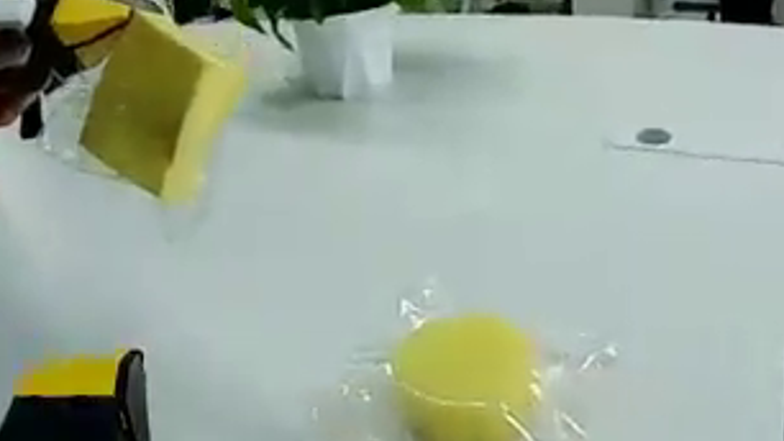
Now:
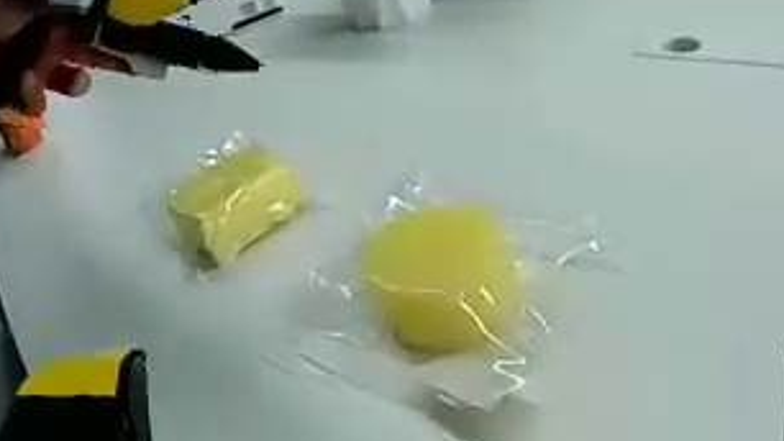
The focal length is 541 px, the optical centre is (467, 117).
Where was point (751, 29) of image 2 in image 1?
[717, 120]
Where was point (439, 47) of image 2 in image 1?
[407, 127]
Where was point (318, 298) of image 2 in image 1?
[340, 402]
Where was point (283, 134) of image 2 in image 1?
[259, 213]
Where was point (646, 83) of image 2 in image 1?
[622, 177]
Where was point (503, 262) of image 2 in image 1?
[537, 372]
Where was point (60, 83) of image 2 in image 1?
moved
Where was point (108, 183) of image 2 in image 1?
[71, 250]
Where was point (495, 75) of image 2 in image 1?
[474, 162]
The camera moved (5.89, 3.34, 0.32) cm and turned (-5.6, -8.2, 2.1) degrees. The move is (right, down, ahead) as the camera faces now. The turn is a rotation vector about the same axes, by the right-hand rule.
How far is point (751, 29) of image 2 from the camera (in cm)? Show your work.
Same point in image 1: (717, 120)
Lens distortion: too large to triangulate
Depth ≈ 53.1 cm
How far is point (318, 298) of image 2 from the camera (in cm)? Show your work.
Same point in image 1: (340, 402)
Lens distortion: too large to triangulate
Depth ≈ 30.3 cm
